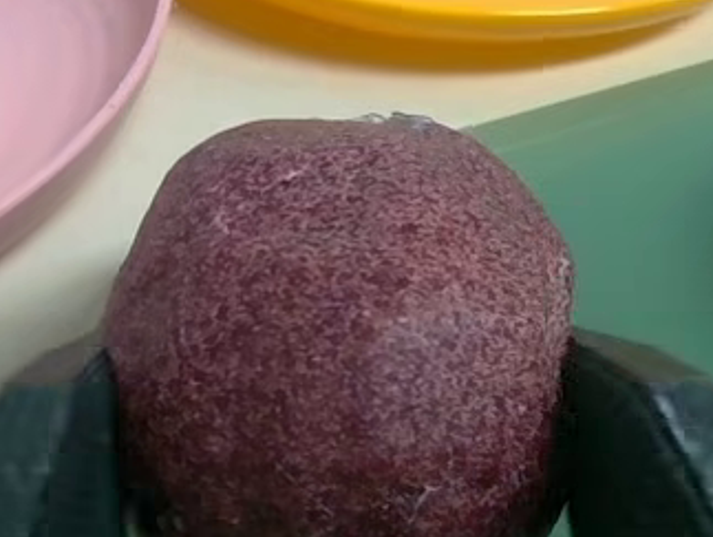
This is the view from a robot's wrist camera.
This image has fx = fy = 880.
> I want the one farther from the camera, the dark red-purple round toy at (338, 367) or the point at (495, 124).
the point at (495, 124)
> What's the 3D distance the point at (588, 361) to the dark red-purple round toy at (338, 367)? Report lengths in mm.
28 mm
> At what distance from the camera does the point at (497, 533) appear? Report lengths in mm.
85 mm
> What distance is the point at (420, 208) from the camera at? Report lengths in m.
0.090 m
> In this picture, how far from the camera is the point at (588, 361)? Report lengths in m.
0.092 m
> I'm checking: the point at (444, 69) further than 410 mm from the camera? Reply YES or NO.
NO
